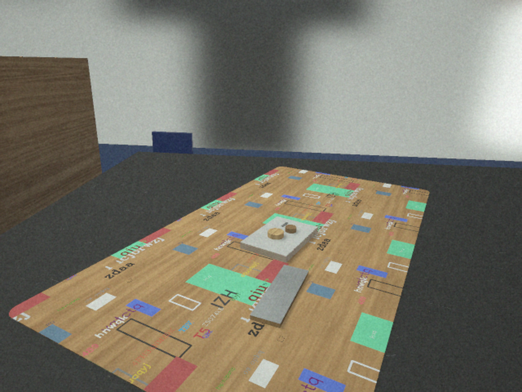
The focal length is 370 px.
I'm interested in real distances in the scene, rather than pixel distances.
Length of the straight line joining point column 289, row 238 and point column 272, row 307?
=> 5.9 in
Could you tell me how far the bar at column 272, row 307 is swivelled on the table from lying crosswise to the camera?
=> 68°
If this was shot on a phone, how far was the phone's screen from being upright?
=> 20°
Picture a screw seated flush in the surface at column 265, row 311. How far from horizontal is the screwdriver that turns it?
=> 90°
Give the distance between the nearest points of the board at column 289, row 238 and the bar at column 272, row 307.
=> 0.5 in
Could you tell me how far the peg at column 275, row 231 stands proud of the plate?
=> 0.3 in
